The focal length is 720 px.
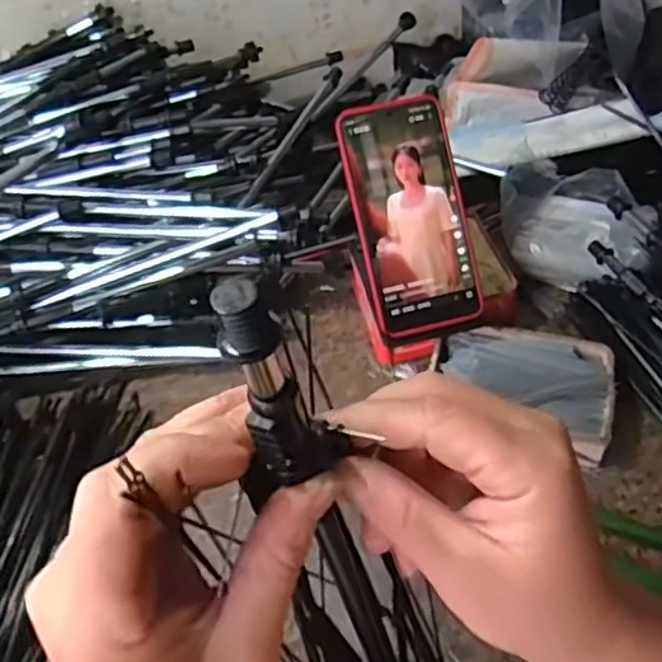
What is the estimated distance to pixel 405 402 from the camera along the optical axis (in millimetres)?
234

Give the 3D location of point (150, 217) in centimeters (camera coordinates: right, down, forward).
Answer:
(-14.8, -9.5, 59.8)

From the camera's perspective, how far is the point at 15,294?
0.55 m

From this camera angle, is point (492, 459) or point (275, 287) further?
point (275, 287)

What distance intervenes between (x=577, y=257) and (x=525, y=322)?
0.07m

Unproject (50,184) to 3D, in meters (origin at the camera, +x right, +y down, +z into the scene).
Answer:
(-0.233, -0.123, 0.605)

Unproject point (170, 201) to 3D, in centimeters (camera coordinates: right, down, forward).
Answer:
(-13.1, -10.8, 59.4)

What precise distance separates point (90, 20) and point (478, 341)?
0.49 m

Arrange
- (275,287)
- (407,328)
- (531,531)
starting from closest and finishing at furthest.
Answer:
(531,531) → (407,328) → (275,287)

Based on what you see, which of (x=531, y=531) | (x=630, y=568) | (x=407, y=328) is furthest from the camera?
(x=407, y=328)

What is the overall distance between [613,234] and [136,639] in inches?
19.81

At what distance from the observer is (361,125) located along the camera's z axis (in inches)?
19.55

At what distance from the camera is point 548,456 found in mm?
220

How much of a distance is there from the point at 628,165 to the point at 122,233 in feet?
1.59

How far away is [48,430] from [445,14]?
65.3 centimetres

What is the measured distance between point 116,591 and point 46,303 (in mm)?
414

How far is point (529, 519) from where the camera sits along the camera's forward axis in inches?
8.65

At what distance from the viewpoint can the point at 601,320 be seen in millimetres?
556

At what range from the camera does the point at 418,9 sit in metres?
0.82

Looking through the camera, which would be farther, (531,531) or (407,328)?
(407,328)

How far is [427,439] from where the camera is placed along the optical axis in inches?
8.91

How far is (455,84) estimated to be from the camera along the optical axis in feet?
2.39
